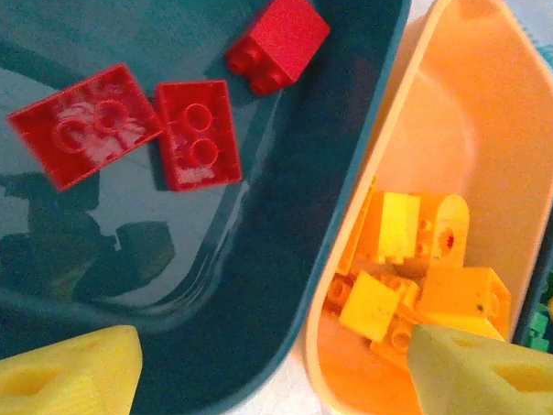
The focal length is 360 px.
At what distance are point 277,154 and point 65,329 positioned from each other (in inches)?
5.34

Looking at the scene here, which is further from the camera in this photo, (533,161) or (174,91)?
(533,161)

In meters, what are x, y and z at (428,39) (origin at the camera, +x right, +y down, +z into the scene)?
(0.075, -0.082, 0.176)

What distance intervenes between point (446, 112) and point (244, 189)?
7.09 inches

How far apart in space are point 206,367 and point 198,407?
0.022m

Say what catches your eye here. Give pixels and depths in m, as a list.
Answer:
- orange tub (478,125): 0.282 m

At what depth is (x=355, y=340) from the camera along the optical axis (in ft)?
0.789

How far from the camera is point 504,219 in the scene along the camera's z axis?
0.266 m

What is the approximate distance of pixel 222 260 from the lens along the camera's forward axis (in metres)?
0.193

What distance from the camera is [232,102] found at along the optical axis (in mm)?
194

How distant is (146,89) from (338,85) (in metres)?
0.097

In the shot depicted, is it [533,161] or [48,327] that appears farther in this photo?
[533,161]

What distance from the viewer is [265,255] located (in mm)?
179

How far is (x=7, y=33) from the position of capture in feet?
0.469

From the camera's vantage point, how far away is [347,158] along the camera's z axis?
6.35 inches

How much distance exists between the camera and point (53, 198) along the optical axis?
15.4 cm

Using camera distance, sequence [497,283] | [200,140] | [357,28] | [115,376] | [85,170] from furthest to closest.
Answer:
[497,283] → [357,28] → [200,140] → [85,170] → [115,376]

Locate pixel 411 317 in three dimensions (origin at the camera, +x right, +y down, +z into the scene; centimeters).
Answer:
(8.5, 7.0, 22.8)
